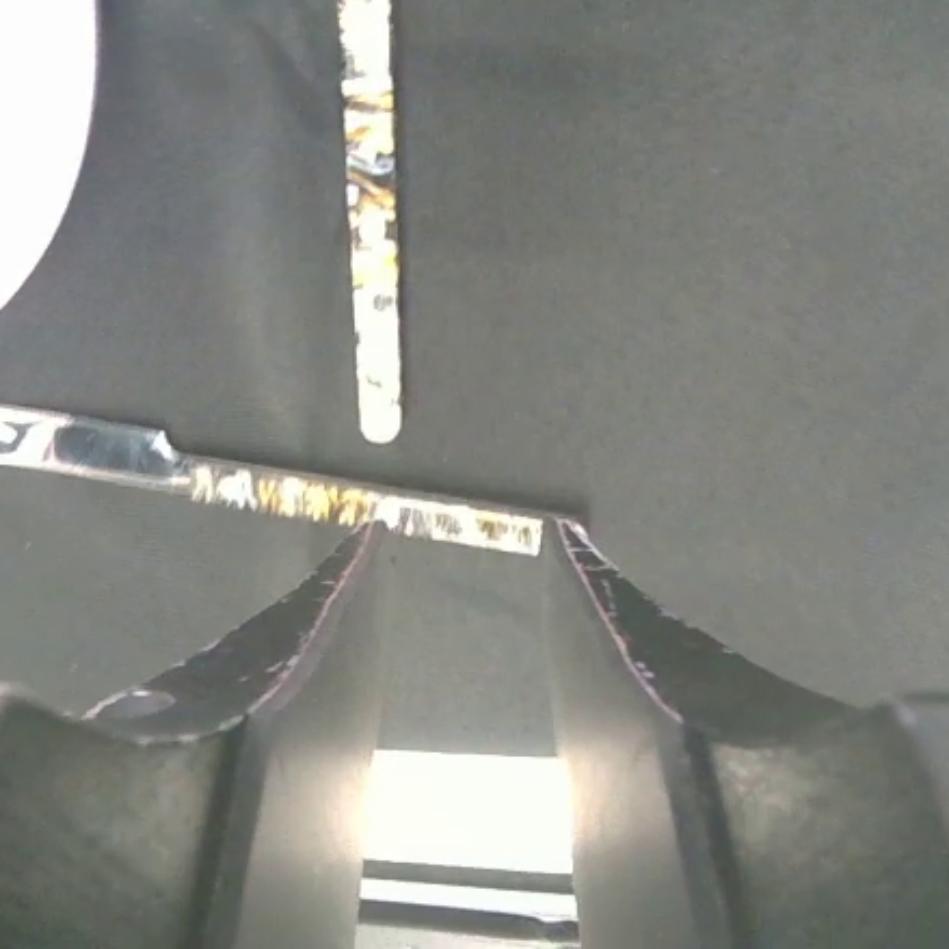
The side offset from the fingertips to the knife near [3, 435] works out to 13.5 cm left.
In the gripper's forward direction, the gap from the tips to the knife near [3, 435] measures 7.6 cm.
